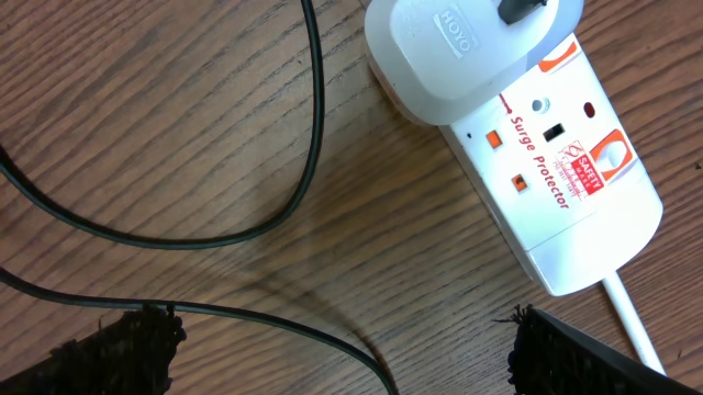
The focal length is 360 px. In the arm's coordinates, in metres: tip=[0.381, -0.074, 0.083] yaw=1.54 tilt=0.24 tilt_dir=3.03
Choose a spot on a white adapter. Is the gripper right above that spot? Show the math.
White adapter: pixel (481, 67)
Where the gripper would land: (345, 230)
Error right in the picture ≈ 0.042 m
Error up in the picture ≈ 0.070 m
Picture right, in the arm's axes = (cos(yaw), sin(yaw)) = (cos(1.54), sin(1.54)) = (0.031, 1.000)
Picture up, in the arm's axes = (-sin(yaw), cos(yaw)) = (-1.000, 0.031)
Move = error right × picture right + error up × picture up = 0.042 × (0.031, 1.000) + 0.070 × (-1.000, 0.031) = (-0.069, 0.044) m
New position = tip + move = (0.381, -0.074) + (-0.069, 0.044) = (0.312, -0.030) m
Length of the move = √((-0.069)² + 0.044²) = 0.082 m
Lined up (within 0.02 m)? 0.082 ≥ 0.02, so no
